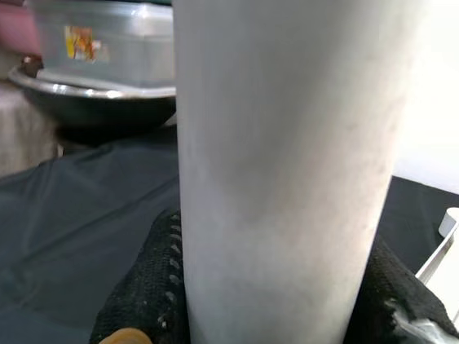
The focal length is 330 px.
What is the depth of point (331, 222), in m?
0.051
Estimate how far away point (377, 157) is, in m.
0.053
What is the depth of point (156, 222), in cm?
7.8
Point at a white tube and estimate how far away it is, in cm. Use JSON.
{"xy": [292, 89], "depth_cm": 4.7}
